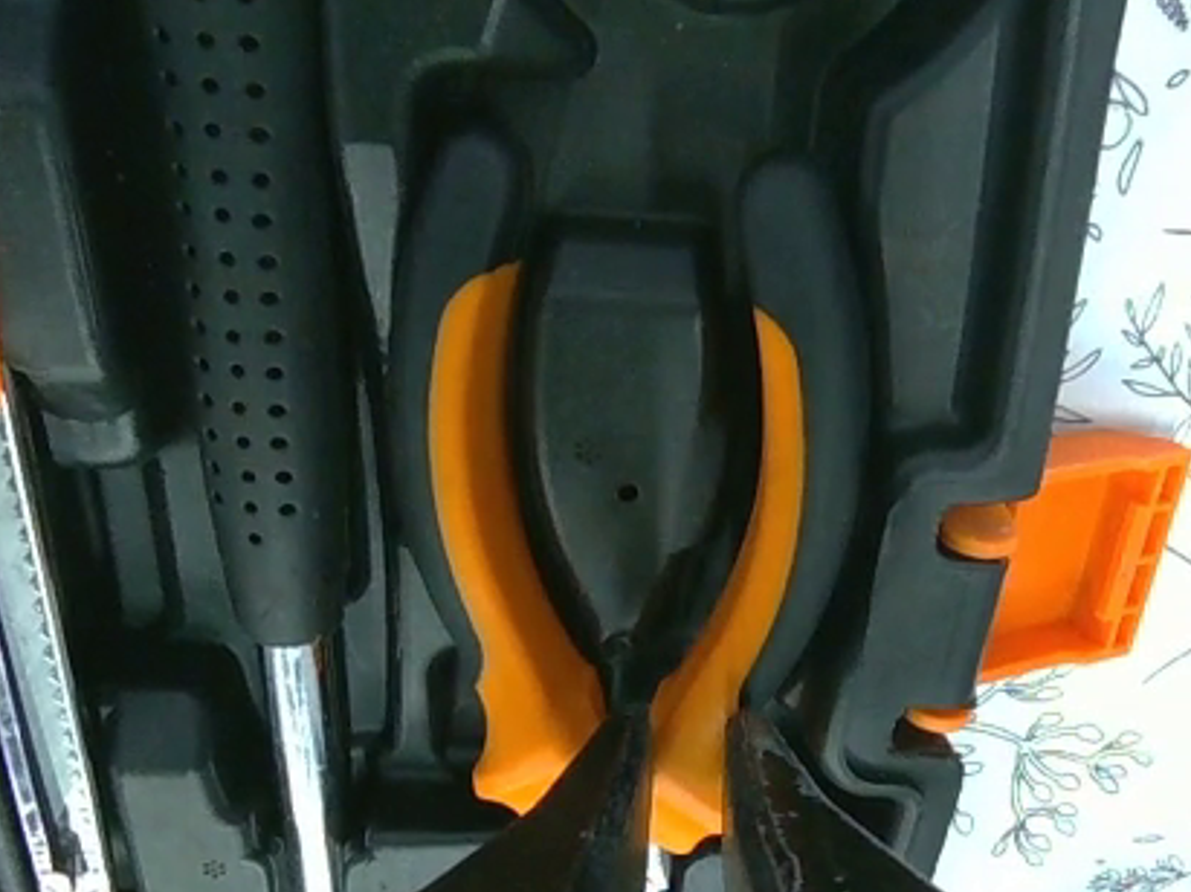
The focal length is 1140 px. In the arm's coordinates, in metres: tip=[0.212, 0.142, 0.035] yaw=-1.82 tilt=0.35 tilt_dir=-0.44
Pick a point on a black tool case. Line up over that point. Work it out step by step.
Black tool case: pixel (801, 99)
Where the gripper would land: (679, 658)
Offset right in the picture ≈ 0.016 m
Offset up in the picture ≈ 0.073 m
Picture right, in the arm's axes = (cos(yaw), sin(yaw)) = (cos(-1.82), sin(-1.82)) = (-0.247, -0.969)
Picture up, in the arm's axes = (-sin(yaw), cos(yaw)) = (0.969, -0.247)
Move = offset right * picture right + offset up * picture up = 0.016 * (-0.247, -0.969) + 0.073 * (0.969, -0.247) = (0.067, -0.034) m
Target = tip + move = (0.212, 0.142) + (0.067, -0.034) = (0.279, 0.108) m
Distance to move = sqrt(0.067^2 + (-0.034)^2) = 0.075 m
Already lined up (within 0.02 m)? 0.075 >= 0.02, so no
